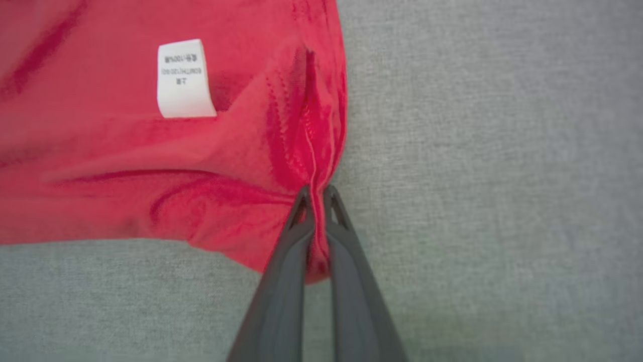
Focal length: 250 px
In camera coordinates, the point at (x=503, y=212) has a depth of 10.4 cm.
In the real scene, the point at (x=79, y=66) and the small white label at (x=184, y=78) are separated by 10.3 cm, point to point.
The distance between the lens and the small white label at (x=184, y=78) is 10.0 cm.
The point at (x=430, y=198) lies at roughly 10.9 cm from the camera.
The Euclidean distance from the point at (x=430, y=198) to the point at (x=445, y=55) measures 7.4 cm.
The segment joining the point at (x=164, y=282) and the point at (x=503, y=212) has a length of 16.0 cm.
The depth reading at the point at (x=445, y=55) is 12.2 cm.
